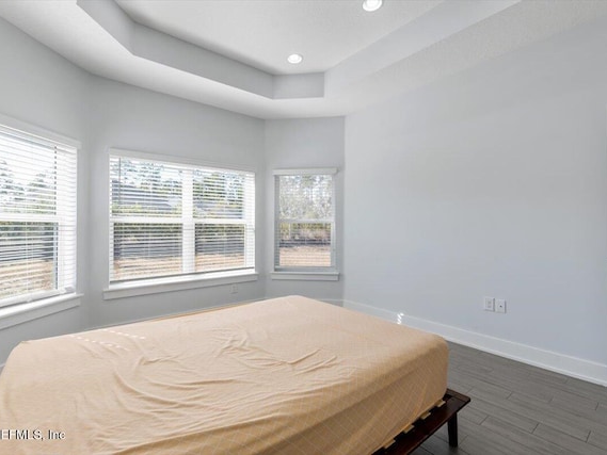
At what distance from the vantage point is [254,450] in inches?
36.1

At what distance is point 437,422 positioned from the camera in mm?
1516

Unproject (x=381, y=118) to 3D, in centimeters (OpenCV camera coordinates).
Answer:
(93, -131, 386)

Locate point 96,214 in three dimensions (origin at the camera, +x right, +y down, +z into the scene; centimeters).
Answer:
(-208, -13, 308)

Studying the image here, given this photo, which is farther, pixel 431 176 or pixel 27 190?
pixel 431 176

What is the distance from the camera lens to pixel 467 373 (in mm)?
2547

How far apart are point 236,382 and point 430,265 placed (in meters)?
2.71

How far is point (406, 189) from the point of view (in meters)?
3.64

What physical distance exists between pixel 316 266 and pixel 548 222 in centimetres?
253

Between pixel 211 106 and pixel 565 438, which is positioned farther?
pixel 211 106

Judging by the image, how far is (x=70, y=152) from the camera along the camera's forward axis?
285 cm

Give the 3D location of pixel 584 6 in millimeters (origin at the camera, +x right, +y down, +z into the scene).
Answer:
(1910, -1510, 2260)

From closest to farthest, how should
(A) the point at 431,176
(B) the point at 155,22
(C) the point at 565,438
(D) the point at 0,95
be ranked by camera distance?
(C) the point at 565,438 → (D) the point at 0,95 → (B) the point at 155,22 → (A) the point at 431,176

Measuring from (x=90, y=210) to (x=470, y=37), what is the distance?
3.70m

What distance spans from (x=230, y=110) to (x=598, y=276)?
394 centimetres

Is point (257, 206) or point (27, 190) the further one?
point (257, 206)

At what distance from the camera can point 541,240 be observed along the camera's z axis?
2.71 meters

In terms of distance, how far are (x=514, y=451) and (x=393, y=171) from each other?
2.76 metres

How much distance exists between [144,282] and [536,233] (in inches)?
149

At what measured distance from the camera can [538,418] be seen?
1974 millimetres

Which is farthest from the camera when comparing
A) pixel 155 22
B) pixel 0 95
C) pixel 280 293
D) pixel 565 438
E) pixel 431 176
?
pixel 280 293

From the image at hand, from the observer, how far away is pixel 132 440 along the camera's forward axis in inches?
34.8

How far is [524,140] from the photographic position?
9.15 feet
